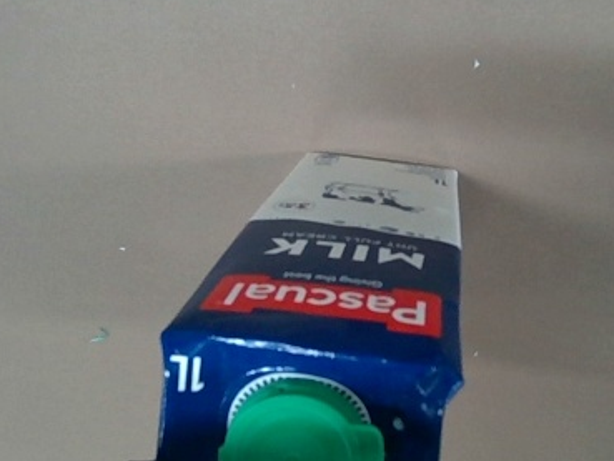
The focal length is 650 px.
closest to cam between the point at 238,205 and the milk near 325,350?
The milk near 325,350
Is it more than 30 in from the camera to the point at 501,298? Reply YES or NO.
NO
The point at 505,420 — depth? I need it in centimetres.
35.2 cm
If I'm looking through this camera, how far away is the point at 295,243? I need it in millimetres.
200 mm
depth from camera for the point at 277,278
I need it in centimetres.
17.4 cm
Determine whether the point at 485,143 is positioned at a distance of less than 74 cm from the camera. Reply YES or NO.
YES
